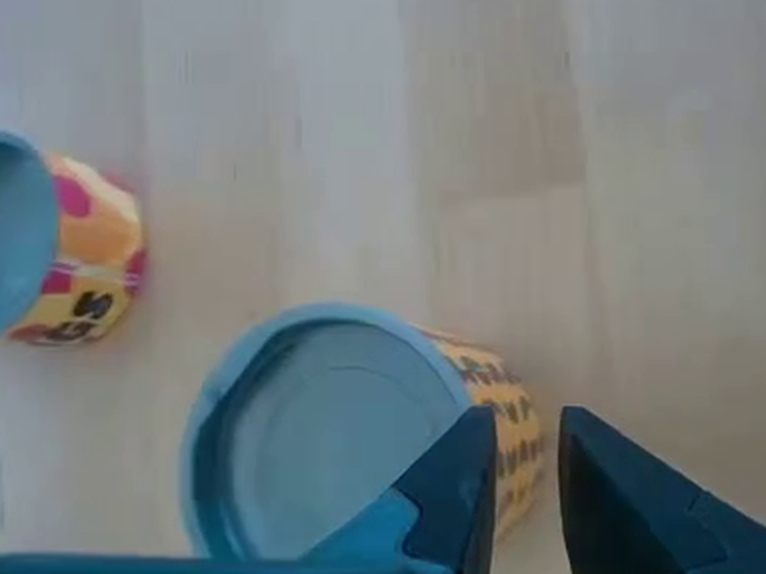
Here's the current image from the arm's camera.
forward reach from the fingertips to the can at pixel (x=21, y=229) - 3 inches
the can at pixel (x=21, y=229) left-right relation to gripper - left
